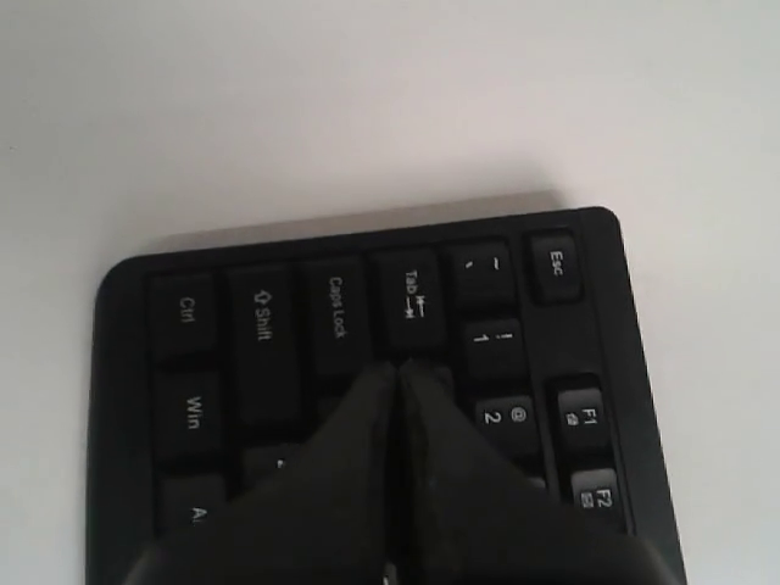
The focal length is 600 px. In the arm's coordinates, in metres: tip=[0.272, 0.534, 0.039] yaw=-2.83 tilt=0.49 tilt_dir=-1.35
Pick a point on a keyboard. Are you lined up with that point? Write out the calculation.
Keyboard: pixel (228, 350)
Where the gripper would land: (383, 411)
Gap right in the picture ≈ -0.040 m
Gap up in the picture ≈ 0.016 m
Picture right, in the arm's axes = (cos(yaw), sin(yaw)) = (cos(-2.83), sin(-2.83)) = (-0.952, -0.307)
Picture up, in the arm's axes = (-sin(yaw), cos(yaw)) = (0.307, -0.952)
Move = gap right · picture right + gap up · picture up = -0.040 · (-0.952, -0.307) + 0.016 · (0.307, -0.952) = (0.043, -0.003) m
Target = tip + move = (0.272, 0.534) + (0.043, -0.003) = (0.315, 0.531) m
Length of the move = √(0.043² + (-0.003)²) = 0.043 m
Lined up (within 0.02 m)? 0.043 ≥ 0.02, so no
